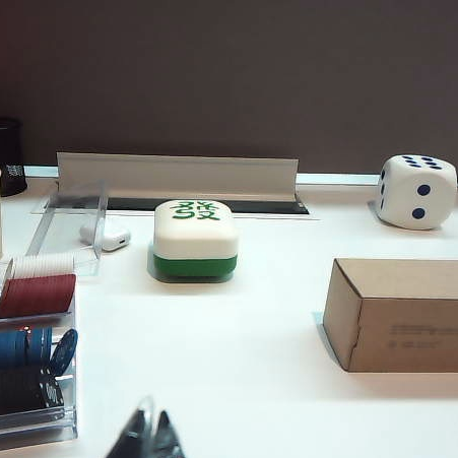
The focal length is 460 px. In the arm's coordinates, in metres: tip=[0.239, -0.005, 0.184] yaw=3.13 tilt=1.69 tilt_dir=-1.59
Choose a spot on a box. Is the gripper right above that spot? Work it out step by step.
Box: at (399, 315)
Going straight down, the gripper lands: below the picture
Error right in the picture: about 0.157 m
Error up in the picture: about 0.222 m
Picture right, in the arm's axes = (cos(yaw), sin(yaw)) = (cos(3.13), sin(3.13)) = (-1.000, 0.012)
Picture up, in the arm's axes = (-sin(yaw), cos(yaw)) = (-0.012, -1.000)
Move = error right * picture right + error up * picture up = 0.157 * (-1.000, 0.012) + 0.222 * (-0.012, -1.000) = (-0.160, -0.220) m
New position = tip + move = (0.239, -0.005) + (-0.160, -0.220) = (0.079, -0.225) m
Distance to move = sqrt((-0.160)^2 + (-0.220)^2) = 0.272 m
Lined up (within 0.02 m)? 0.272 >= 0.02, so no
